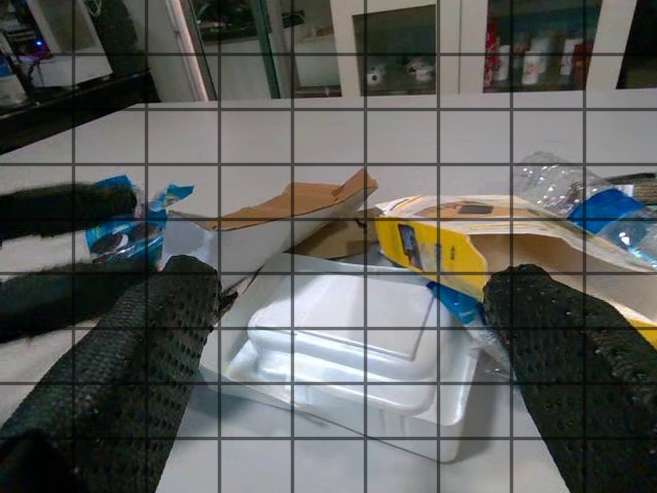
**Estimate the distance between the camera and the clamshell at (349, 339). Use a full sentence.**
The image puts the clamshell at (349, 339) at a depth of 21.1 centimetres.

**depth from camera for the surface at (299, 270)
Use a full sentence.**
The surface at (299, 270) has a depth from the camera of 27.0 centimetres.

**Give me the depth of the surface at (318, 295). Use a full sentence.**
The surface at (318, 295) has a depth from the camera of 24.5 centimetres.

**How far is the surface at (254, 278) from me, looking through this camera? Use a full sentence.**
The camera is separated from the surface at (254, 278) by 26.4 centimetres.

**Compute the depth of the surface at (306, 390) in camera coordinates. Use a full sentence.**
In this image, the depth of the surface at (306, 390) is roughly 20.0 centimetres.

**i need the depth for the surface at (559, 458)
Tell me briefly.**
The depth of the surface at (559, 458) is 7.4 centimetres.

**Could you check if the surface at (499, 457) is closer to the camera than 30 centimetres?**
Yep

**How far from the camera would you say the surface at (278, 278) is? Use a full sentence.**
The distance from the camera to the surface at (278, 278) is 26.8 centimetres.

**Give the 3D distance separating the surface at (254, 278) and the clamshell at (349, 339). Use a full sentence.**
Taking depth into account, the surface at (254, 278) and the clamshell at (349, 339) are 8.3 centimetres apart.

